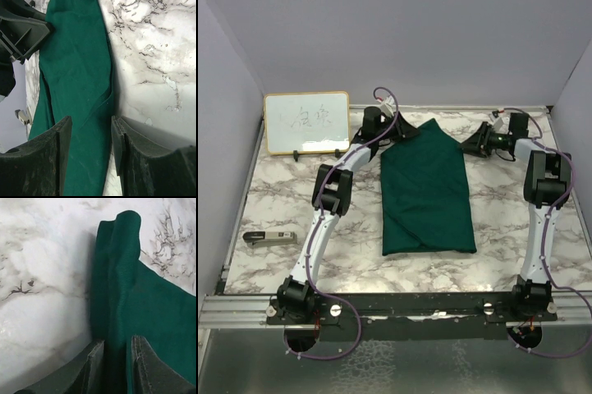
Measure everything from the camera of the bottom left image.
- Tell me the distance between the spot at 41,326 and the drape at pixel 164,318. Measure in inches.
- 4.4 in
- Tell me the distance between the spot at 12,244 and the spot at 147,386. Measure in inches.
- 4.1 in
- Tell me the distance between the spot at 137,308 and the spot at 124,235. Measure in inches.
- 2.1 in
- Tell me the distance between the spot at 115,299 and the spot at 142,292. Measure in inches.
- 2.1 in
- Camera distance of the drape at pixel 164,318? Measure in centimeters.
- 22.0 cm
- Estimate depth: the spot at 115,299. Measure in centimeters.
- 16.2 cm
